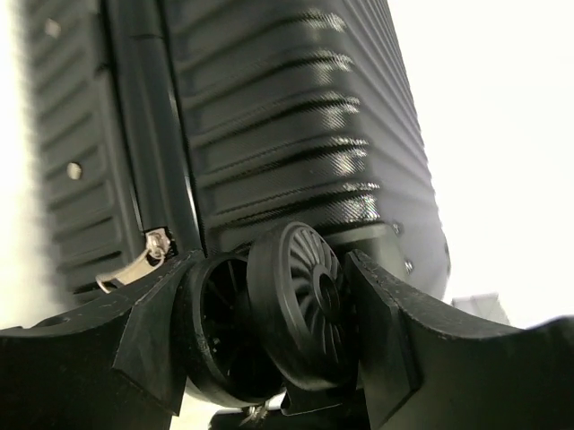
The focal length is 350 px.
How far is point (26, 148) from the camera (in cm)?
23.9
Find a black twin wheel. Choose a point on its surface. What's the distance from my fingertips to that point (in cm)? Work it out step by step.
Where the fingertips would meet: at (277, 256), depth: about 14.9 cm
Black twin wheel: at (300, 305), depth: about 9.9 cm
Forward = object depth - fingertip depth = 9.9 - 14.9 = -5.0 cm
Right of the fingertips: about 0.8 cm
Down from the fingertips: about 0.9 cm
Straight-line distance = sqrt(forward^2 + right^2 + down^2) = sqrt((-5.0)^2 + 0.8^2 + 0.9^2) = 5.1 cm
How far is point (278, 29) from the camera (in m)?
0.170
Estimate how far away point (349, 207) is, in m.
0.163
